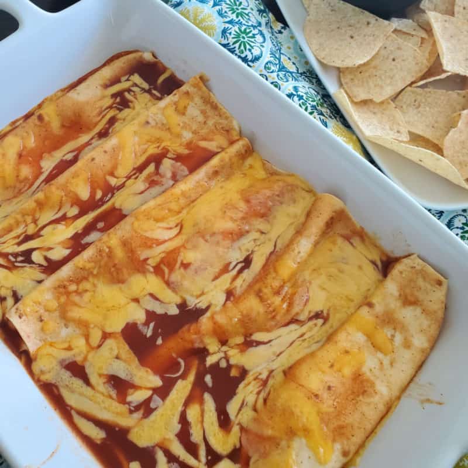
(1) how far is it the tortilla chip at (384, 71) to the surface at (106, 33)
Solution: 0.183 metres
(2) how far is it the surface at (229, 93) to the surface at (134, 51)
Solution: 0.072 metres
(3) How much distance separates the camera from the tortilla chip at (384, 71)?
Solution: About 0.548 metres from the camera.
